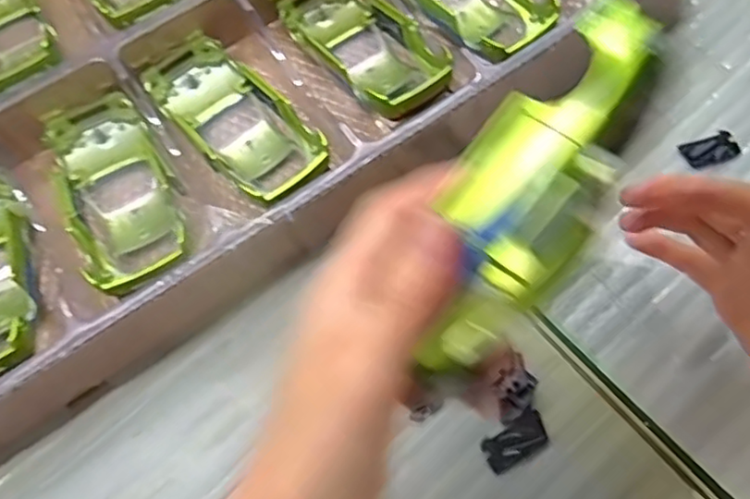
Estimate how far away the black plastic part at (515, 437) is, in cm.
31.7
